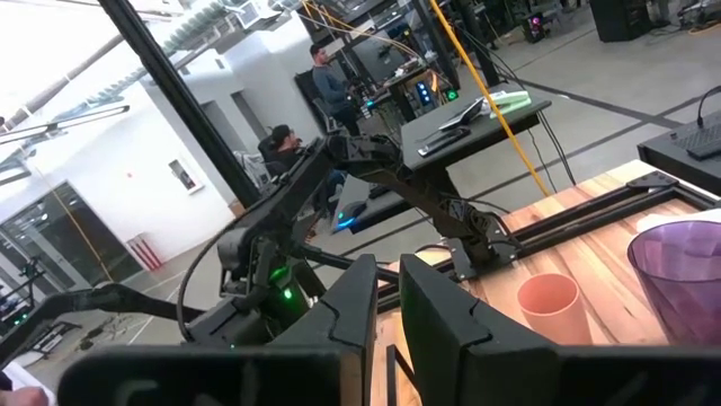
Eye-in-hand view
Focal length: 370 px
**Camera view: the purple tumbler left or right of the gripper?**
right

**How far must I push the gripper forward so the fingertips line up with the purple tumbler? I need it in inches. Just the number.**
9.8

